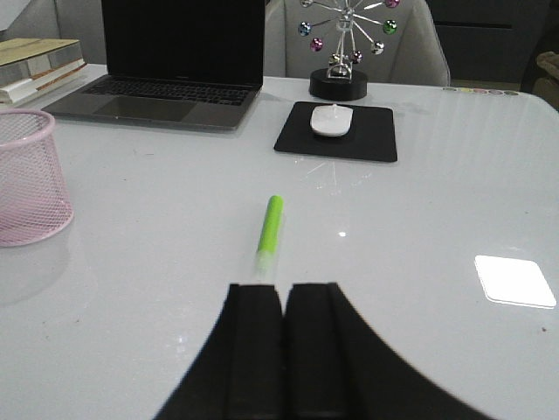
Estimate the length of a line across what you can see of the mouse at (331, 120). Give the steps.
Physical size ≈ 5.6 cm
Edges: (311, 117), (350, 123)
Apparent size = √((350 - 311)² + (123 - 117)²) = 39 px
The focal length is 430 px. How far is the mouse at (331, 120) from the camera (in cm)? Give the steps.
Depth = focal length × physical size / apparent size = 430 × 5.6 / 39 = 61.7 cm
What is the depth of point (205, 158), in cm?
55.0
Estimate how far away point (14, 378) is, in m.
0.28
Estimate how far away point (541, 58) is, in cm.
148.7
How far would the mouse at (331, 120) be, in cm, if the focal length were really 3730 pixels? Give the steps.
Depth = focal length × physical size / apparent size = 3730 × 5.6 / 39 = 535.6 cm
